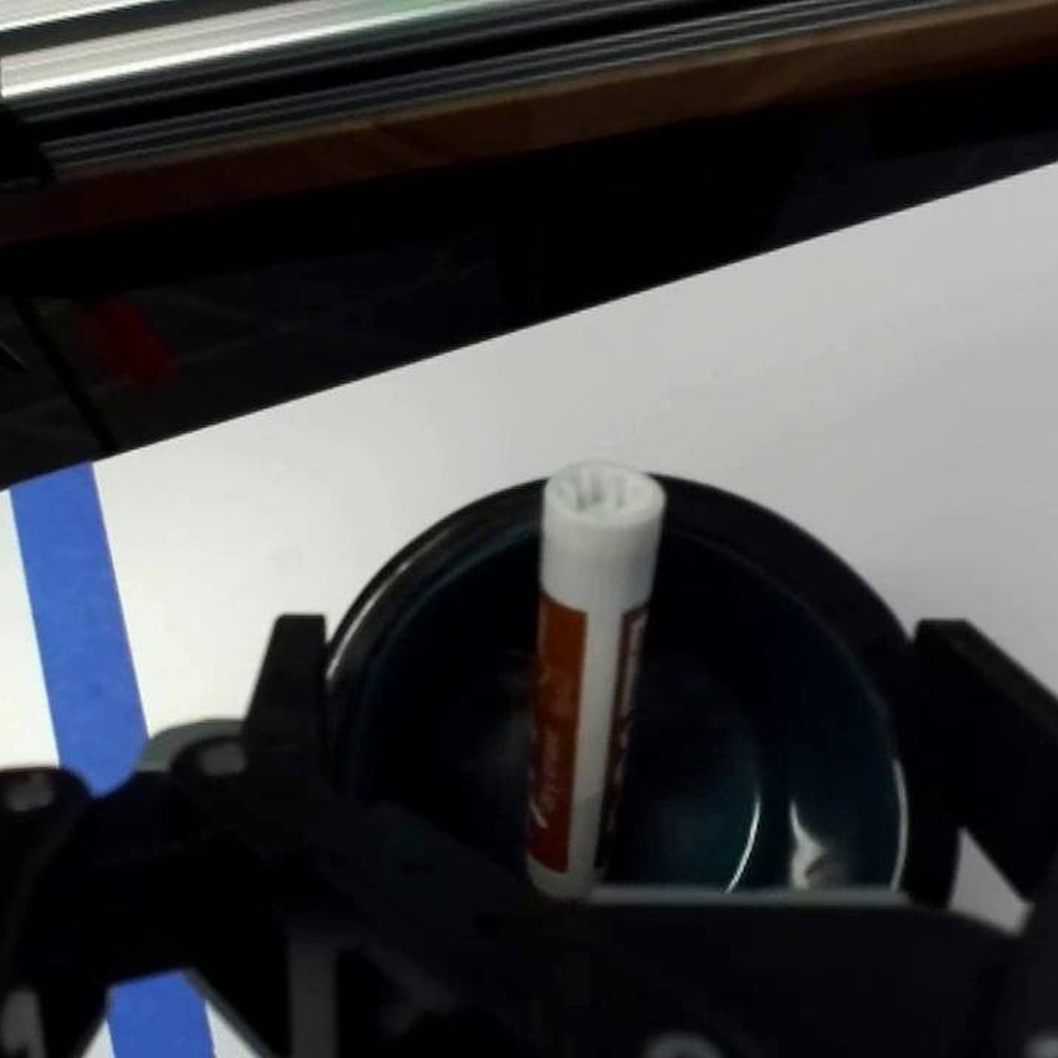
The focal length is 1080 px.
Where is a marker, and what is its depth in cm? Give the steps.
Position in the image: (585, 707)
Edges: (535, 676), (634, 687)
Apparent size = √((634 - 535)² + (687 - 676)²) = 100 px
Real size ≈ 1.7 cm
Distance from the camera = focal length × real size / apparent size = 1080 × 1.7 / 100 = 18.4 cm
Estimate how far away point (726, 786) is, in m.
0.224
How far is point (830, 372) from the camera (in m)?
0.278
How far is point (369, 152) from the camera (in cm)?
34.4
